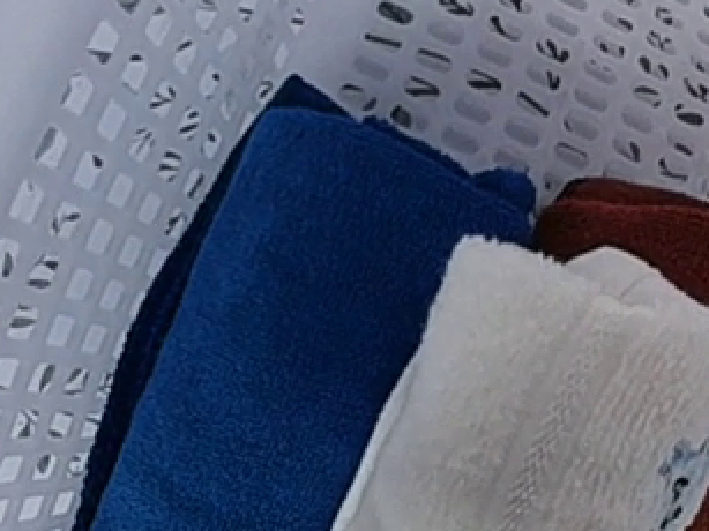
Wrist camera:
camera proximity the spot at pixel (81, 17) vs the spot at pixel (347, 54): The spot at pixel (81, 17).
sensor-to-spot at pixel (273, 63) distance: 20 cm.
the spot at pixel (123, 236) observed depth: 16 cm.
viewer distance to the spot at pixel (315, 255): 16 cm.
